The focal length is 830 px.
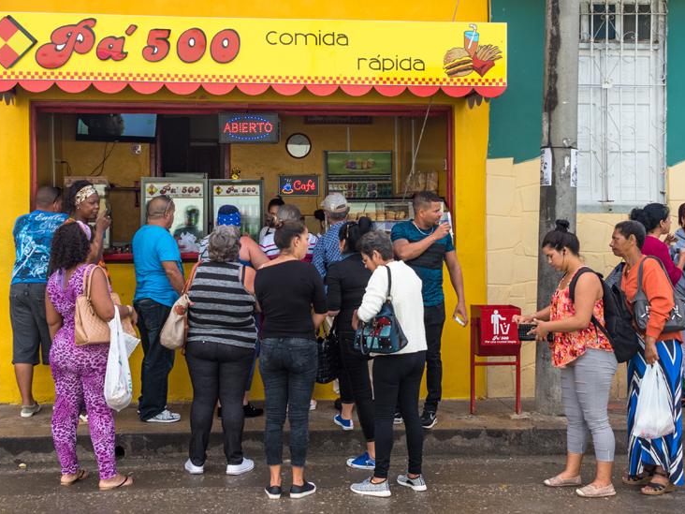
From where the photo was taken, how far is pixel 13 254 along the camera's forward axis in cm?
703

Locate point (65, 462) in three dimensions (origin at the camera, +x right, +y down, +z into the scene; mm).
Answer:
(-1871, 1389, 5524)

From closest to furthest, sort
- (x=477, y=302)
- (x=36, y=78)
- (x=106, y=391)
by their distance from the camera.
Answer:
(x=106, y=391), (x=36, y=78), (x=477, y=302)

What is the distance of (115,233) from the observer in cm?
835

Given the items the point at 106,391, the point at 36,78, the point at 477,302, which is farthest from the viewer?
the point at 477,302

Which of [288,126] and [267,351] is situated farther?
[288,126]

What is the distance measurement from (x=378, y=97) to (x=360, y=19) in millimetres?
755

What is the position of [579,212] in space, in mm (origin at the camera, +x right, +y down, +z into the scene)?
(2227, -413, 7901)

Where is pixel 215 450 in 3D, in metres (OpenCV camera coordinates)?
(-0.97, 1.48, 6.30)

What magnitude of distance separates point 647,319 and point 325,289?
2179mm

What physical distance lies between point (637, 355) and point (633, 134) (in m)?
3.06

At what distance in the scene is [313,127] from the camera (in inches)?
352

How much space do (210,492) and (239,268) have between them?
1.49 m

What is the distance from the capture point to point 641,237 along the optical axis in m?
5.62

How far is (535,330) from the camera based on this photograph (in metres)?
5.48

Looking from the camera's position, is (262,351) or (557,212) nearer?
(262,351)

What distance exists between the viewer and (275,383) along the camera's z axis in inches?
211

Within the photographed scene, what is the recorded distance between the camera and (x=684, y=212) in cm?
731

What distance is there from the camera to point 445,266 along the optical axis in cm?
759

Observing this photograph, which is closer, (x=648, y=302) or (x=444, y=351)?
(x=648, y=302)

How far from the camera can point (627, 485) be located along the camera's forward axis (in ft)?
18.9

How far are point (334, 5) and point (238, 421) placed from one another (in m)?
3.92

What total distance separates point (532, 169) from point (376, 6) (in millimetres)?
2072
